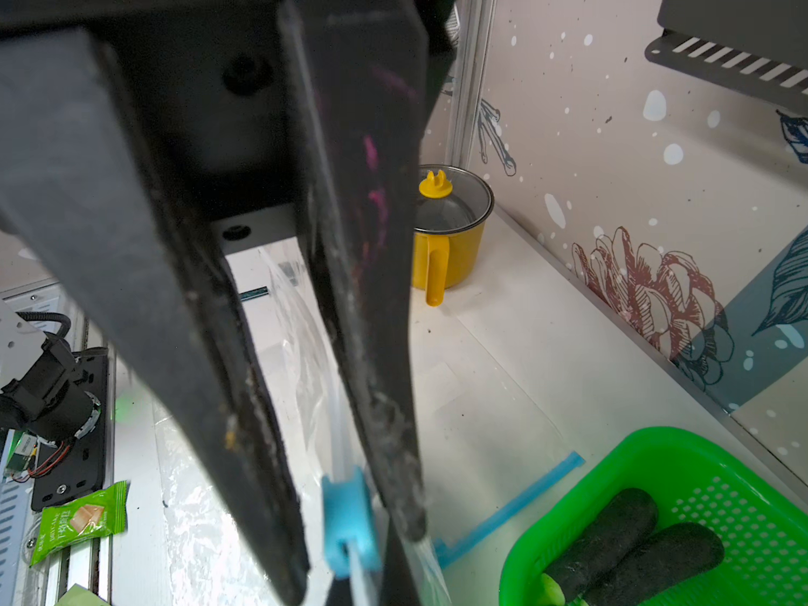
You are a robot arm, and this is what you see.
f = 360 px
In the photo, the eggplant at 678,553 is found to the right of the gripper.
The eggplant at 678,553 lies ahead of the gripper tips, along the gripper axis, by 15 centimeters.
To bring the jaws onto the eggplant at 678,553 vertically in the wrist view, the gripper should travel 24 centimeters down.
